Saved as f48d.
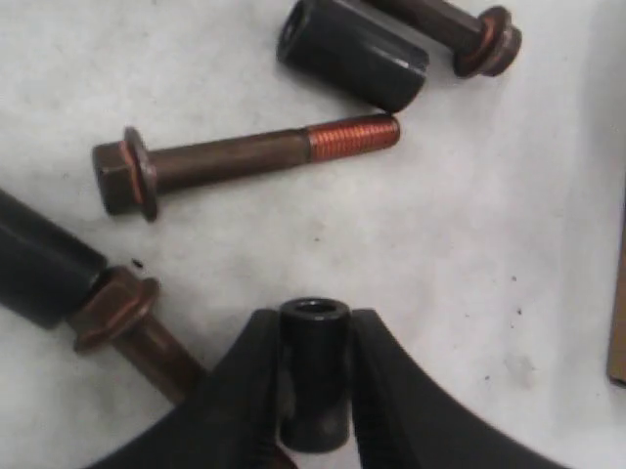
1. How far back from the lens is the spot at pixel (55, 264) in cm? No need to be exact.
9 cm.
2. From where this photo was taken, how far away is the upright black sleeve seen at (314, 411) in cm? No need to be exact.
11 cm.
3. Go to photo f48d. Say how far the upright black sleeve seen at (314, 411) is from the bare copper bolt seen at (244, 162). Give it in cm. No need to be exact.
6 cm.
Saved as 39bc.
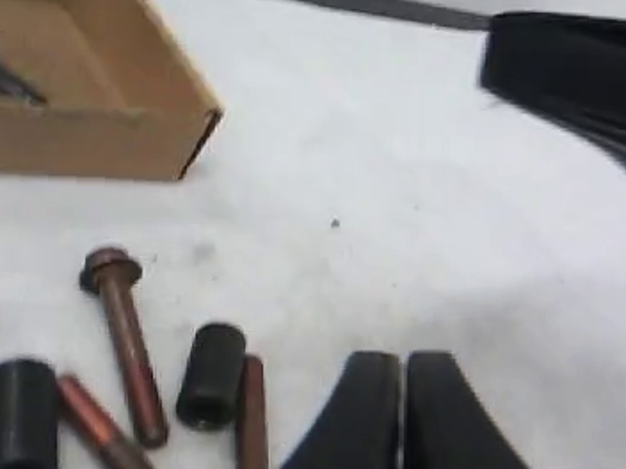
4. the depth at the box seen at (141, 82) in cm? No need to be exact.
40 cm.
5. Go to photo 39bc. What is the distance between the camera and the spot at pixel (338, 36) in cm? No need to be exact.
61 cm.
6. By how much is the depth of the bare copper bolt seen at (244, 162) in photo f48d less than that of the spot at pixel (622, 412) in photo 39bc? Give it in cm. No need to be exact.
28 cm.
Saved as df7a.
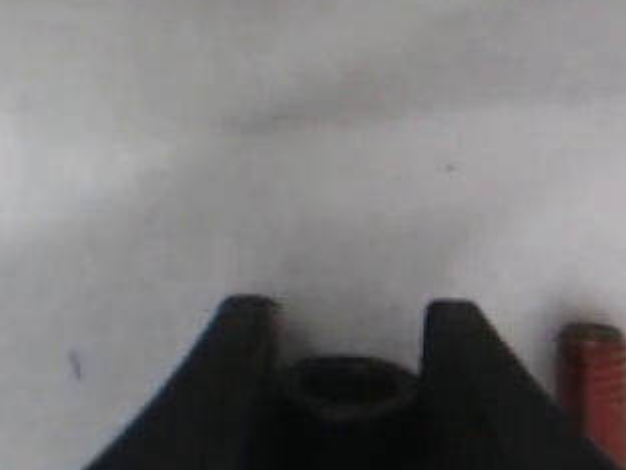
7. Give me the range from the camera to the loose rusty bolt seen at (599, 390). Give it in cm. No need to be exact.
13 cm.
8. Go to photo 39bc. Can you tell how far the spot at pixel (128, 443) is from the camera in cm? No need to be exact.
25 cm.
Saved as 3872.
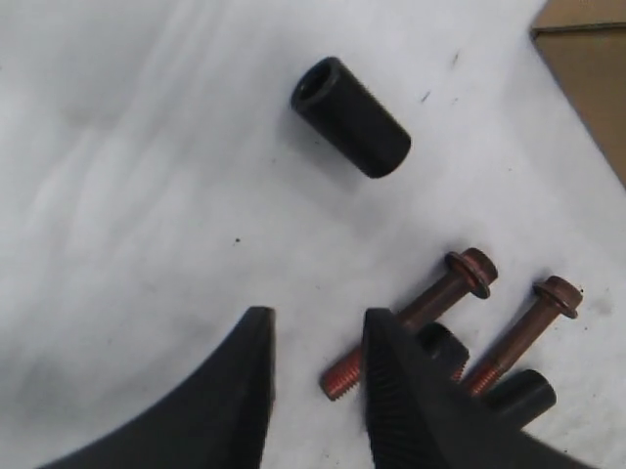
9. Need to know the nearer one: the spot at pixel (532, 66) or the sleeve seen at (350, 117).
The sleeve seen at (350, 117).
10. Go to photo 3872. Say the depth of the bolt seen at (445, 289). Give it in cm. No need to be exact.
17 cm.
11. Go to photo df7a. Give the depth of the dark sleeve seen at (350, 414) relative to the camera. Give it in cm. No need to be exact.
11 cm.
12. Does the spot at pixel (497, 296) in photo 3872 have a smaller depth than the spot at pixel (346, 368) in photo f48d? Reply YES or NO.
NO.
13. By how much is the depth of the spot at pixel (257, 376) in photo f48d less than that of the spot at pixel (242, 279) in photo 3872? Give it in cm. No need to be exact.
6 cm.
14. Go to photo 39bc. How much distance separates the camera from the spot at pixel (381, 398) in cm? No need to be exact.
10 cm.
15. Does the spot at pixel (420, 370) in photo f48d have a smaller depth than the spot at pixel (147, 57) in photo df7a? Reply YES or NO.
YES.
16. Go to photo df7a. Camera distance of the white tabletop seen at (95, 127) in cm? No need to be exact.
12 cm.
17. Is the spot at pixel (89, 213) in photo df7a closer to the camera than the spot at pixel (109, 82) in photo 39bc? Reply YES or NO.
YES.
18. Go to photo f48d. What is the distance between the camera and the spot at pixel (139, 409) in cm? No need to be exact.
11 cm.
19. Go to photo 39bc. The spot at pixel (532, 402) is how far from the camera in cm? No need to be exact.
37 cm.
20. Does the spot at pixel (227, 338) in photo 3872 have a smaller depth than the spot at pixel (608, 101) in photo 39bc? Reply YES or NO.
YES.
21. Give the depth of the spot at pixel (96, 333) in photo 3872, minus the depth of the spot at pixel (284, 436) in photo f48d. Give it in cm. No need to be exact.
2 cm.
